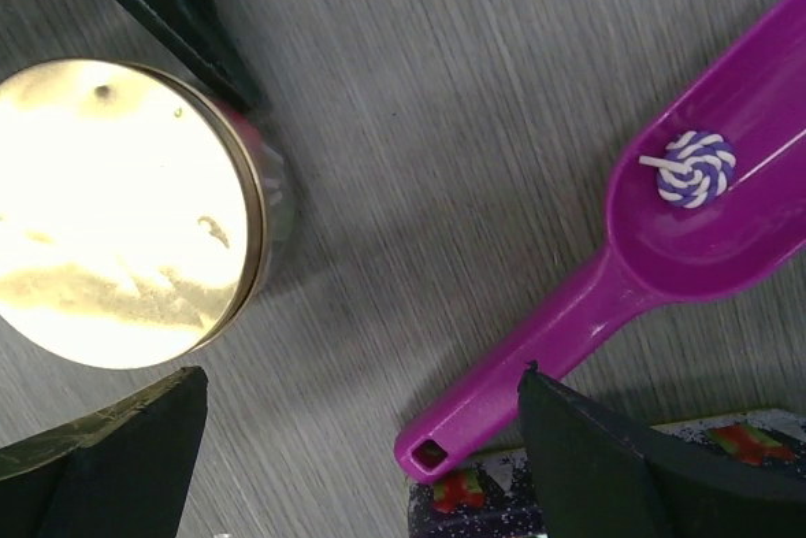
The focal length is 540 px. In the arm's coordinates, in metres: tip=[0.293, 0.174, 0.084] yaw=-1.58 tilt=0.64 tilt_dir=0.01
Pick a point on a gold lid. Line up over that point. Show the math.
Gold lid: pixel (108, 223)
Spot straight below the gripper: (365, 324)
Error right in the image ~ -0.066 m
Error up in the image ~ 0.043 m
Image right, in the arm's axes = (cos(yaw), sin(yaw)) = (cos(-1.58), sin(-1.58)) = (-0.009, -1.000)
Image up, in the arm's axes = (-sin(yaw), cos(yaw)) = (1.000, -0.009)
Move = error right * image right + error up * image up = -0.066 * (-0.009, -1.000) + 0.043 * (1.000, -0.009) = (0.044, 0.066) m
Target = tip + move = (0.293, 0.174) + (0.044, 0.066) = (0.337, 0.240) m
Length of the move = sqrt(0.044**2 + 0.066**2) = 0.079 m
Lined up before the move (within 0.02 m)? 0.079 >= 0.02, so no
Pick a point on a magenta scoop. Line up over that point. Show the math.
Magenta scoop: pixel (667, 252)
Spot straight below the gripper: (365, 324)
Error right in the image ~ 0.101 m
Error up in the image ~ 0.034 m
Image right, in the arm's axes = (cos(yaw), sin(yaw)) = (cos(-1.58), sin(-1.58)) = (-0.009, -1.000)
Image up, in the arm's axes = (-sin(yaw), cos(yaw)) = (1.000, -0.009)
Move = error right * image right + error up * image up = 0.101 * (-0.009, -1.000) + 0.034 * (1.000, -0.009) = (0.033, -0.101) m
Target = tip + move = (0.293, 0.174) + (0.033, -0.101) = (0.326, 0.073) m
Length of the move = sqrt(0.033**2 + (-0.101)**2) = 0.106 m
Lined up before the move (within 0.02 m)? 0.106 >= 0.02, so no
